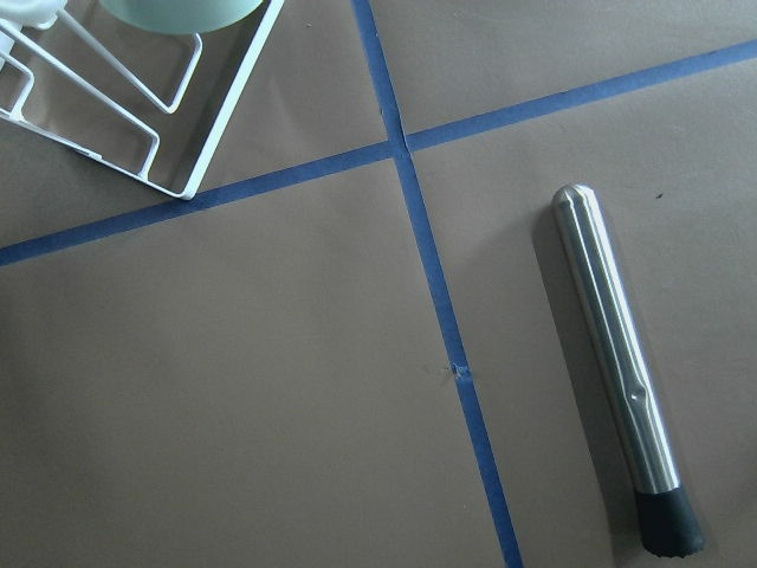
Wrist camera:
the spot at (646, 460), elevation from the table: 1.9 centimeters
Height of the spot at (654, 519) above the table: 1.9 centimeters
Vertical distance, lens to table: 31.3 centimeters
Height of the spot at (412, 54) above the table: 0.0 centimeters
